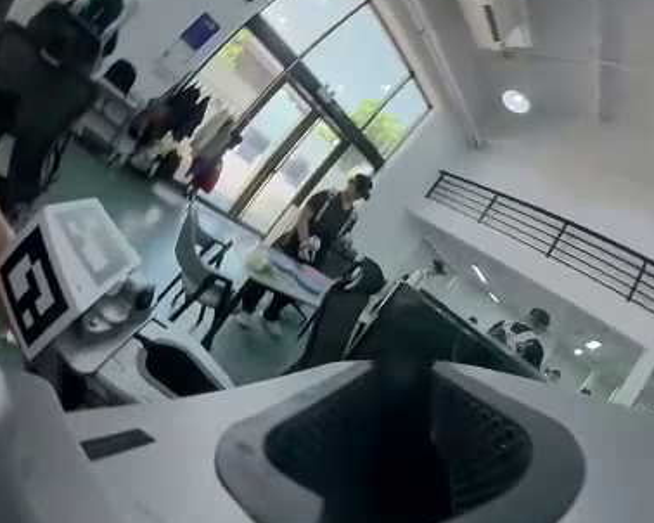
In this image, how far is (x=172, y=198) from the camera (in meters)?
3.62

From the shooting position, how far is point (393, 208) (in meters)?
5.29

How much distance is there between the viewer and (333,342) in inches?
44.96

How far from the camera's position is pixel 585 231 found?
2.88 m

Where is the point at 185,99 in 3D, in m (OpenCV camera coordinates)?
(-1.955, -2.005, 3.049)

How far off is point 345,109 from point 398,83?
130.4 centimetres

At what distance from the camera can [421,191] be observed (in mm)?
5346

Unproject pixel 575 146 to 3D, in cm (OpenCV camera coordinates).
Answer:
(457.8, -218.2, 319.1)

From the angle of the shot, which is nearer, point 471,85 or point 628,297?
point 628,297

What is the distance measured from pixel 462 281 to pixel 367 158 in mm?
3367

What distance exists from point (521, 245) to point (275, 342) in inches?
161.97

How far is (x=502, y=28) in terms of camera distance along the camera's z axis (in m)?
2.31

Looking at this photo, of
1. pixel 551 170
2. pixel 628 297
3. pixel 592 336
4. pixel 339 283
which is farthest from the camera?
pixel 551 170

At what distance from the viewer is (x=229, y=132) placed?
3470mm

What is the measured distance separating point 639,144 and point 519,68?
2.75m

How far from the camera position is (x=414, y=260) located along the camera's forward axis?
5892 mm

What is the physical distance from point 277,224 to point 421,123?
353.4cm

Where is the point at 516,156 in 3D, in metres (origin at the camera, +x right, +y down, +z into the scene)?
(3.783, -2.157, 4.134)

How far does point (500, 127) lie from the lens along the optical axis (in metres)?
4.54

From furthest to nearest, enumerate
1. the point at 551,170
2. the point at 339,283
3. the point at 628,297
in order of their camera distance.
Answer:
1. the point at 551,170
2. the point at 628,297
3. the point at 339,283

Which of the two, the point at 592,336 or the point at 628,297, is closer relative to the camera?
the point at 628,297

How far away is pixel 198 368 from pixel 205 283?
1.23 meters
